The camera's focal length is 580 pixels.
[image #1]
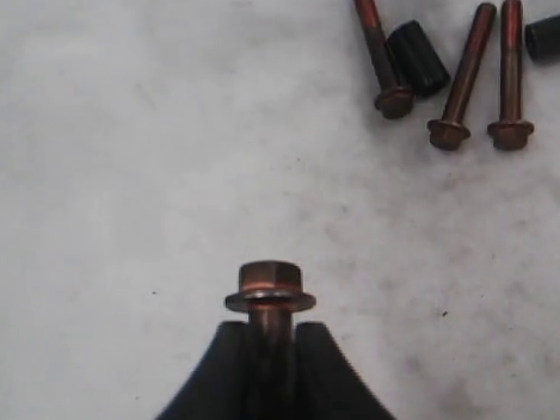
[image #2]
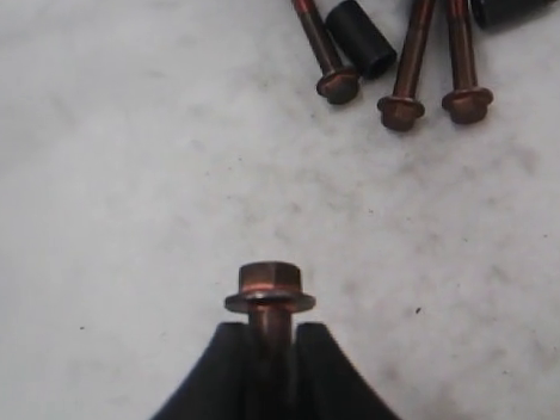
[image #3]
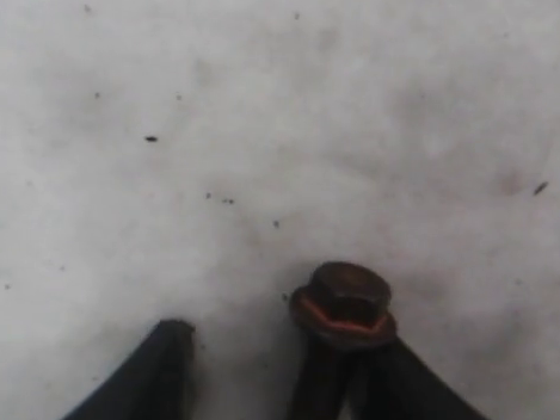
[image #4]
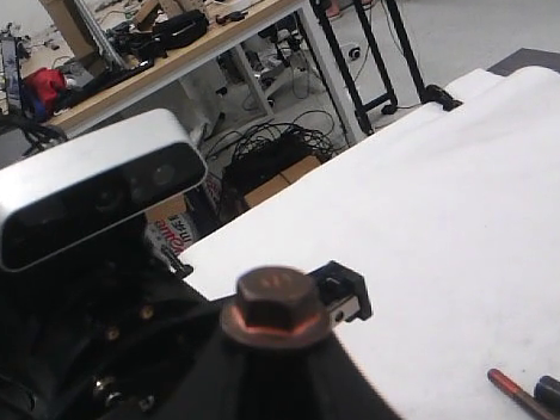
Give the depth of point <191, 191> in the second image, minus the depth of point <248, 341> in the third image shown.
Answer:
0.147 m
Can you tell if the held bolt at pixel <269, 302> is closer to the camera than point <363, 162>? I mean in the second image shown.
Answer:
yep
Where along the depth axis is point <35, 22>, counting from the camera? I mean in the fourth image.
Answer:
3.937 m
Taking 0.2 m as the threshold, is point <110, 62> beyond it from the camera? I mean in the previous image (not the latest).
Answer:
nope
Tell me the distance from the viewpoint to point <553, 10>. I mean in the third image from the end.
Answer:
0.256 m
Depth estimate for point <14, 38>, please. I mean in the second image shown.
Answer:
0.317 m
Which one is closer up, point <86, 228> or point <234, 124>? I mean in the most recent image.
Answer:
point <86, 228>
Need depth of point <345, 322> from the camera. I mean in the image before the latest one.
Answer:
0.110 m
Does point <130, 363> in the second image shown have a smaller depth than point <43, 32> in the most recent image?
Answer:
yep
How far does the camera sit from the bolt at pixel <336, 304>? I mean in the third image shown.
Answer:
0.109 m
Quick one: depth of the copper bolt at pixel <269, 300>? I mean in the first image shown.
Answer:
0.110 m
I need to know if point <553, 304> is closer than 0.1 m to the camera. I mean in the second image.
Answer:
nope
